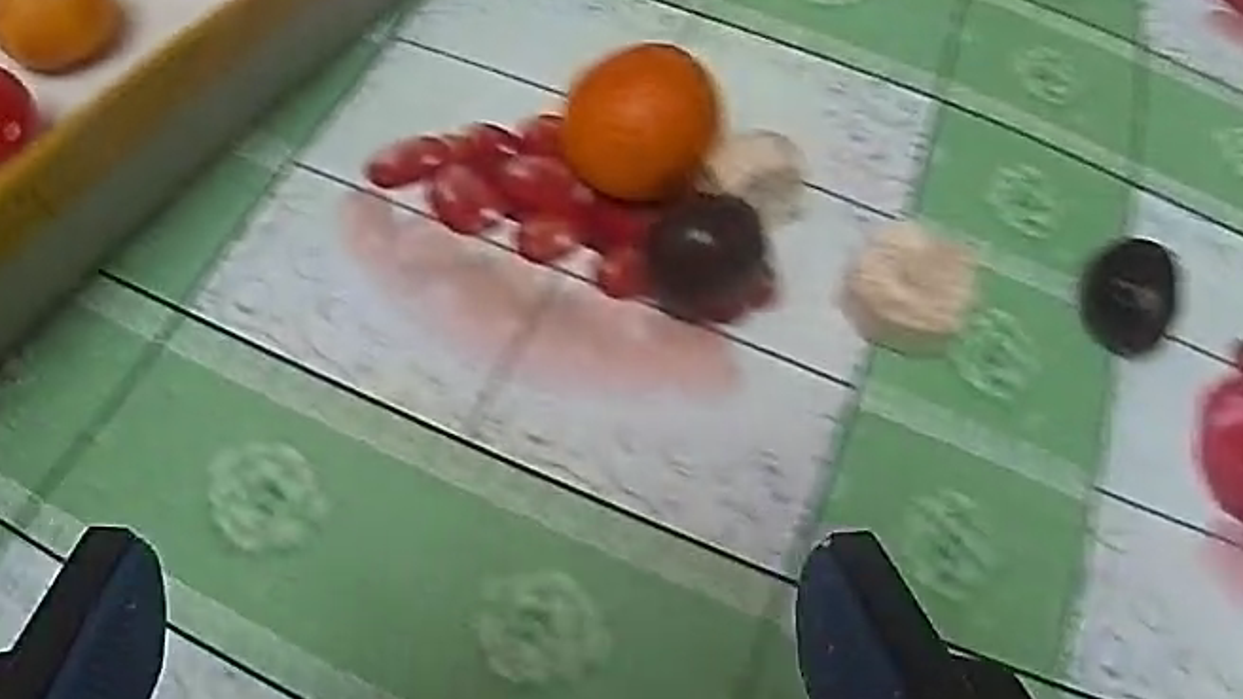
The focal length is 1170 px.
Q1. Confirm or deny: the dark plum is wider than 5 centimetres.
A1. no

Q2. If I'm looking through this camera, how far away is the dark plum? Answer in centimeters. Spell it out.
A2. twenty-three centimetres

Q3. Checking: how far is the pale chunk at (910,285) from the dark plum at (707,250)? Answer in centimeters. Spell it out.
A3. four centimetres

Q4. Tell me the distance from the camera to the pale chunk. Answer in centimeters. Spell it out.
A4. twenty-three centimetres

